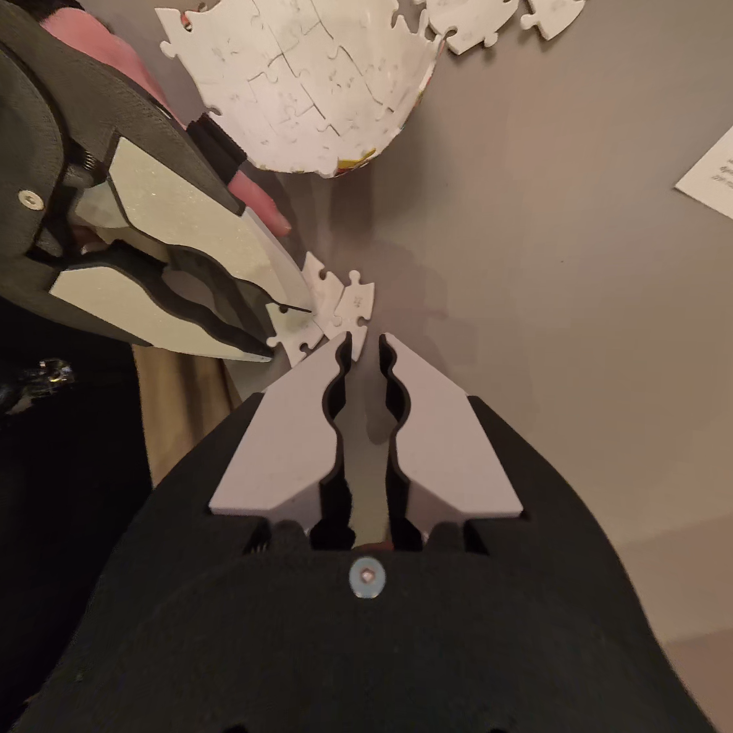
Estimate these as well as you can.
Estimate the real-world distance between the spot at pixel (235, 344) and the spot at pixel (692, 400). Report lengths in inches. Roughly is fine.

The distance separating the spot at pixel (235, 344) and the spot at pixel (692, 400) is roughly 8 inches.

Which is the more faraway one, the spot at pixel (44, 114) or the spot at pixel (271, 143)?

Of the two, the spot at pixel (44, 114) and the spot at pixel (271, 143), the farther is the spot at pixel (271, 143).

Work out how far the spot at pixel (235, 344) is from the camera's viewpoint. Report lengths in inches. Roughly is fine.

The distance between the lens and the spot at pixel (235, 344) is 6 inches.

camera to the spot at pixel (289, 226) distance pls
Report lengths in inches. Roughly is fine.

The distance between the lens and the spot at pixel (289, 226) is 6 inches.

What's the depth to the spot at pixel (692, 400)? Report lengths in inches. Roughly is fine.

The spot at pixel (692, 400) sits 5 inches from the camera.

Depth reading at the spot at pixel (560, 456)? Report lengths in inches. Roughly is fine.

Along the camera's viewing axis, the spot at pixel (560, 456) is 5 inches out.

